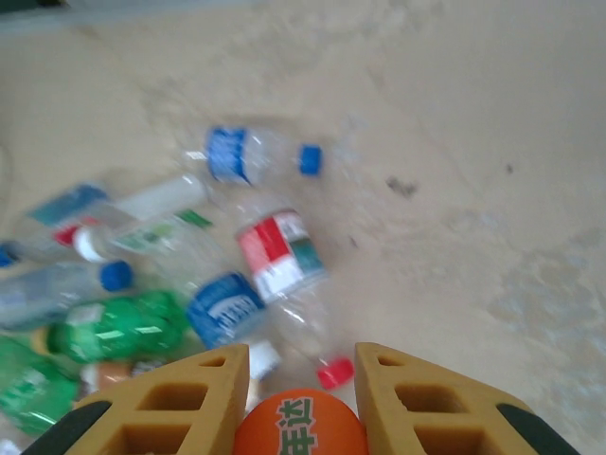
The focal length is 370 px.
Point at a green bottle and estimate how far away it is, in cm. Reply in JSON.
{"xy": [118, 327], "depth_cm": 34.5}
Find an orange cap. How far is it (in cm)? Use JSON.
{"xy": [301, 421], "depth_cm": 7.0}
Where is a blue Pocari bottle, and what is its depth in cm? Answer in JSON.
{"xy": [244, 155], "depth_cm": 37.1}
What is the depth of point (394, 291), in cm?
34.7
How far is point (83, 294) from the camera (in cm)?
38.8
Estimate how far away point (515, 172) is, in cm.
35.0
